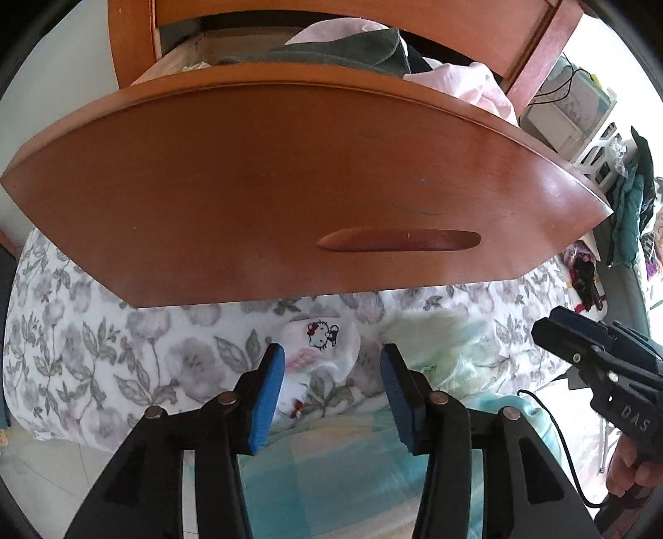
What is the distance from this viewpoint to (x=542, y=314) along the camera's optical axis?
37.5 cm

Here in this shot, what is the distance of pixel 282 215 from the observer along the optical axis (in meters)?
0.095

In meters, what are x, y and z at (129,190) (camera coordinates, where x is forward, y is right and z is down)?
(0.065, -0.072, -0.034)

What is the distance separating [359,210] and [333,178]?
2.2cm

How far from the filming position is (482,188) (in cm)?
9.0

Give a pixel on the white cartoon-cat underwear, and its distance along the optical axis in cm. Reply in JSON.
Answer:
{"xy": [321, 348], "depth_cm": 28.2}

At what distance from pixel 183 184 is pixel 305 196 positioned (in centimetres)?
4.4

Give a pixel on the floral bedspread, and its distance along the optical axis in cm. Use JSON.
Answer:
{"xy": [124, 353], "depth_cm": 22.7}

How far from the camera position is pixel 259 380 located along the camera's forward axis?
0.292ft

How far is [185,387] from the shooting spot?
0.765 ft

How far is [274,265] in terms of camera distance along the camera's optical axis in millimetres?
131

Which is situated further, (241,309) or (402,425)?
(241,309)

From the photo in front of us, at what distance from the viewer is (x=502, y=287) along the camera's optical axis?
1.221ft

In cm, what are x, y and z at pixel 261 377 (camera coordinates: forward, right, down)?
(9.1, -2.6, 3.5)

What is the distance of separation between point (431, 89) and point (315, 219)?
6.6cm

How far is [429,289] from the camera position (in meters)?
0.339

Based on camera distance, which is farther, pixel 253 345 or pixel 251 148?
pixel 253 345

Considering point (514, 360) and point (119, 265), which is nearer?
point (119, 265)

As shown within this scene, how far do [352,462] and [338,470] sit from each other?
11 millimetres
